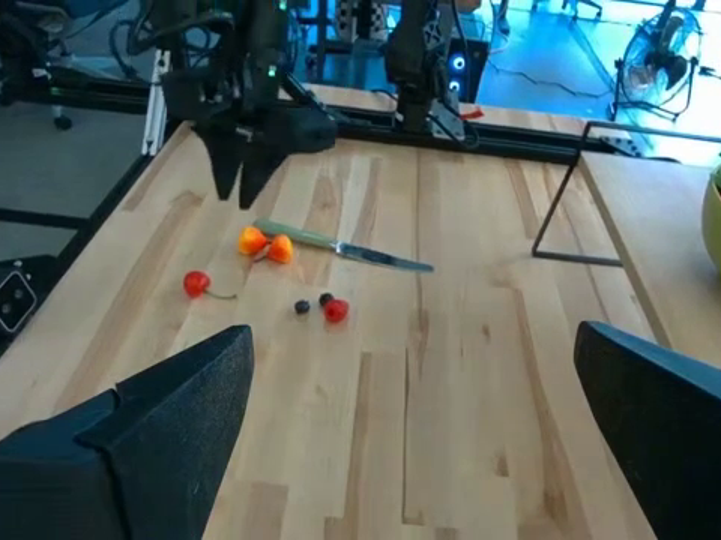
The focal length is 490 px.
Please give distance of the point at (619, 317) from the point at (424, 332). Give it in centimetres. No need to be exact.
approx. 23 centimetres
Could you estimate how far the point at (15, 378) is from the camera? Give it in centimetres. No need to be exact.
approx. 43 centimetres
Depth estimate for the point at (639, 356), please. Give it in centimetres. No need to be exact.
approx. 9 centimetres
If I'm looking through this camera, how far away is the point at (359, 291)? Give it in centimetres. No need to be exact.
approx. 53 centimetres
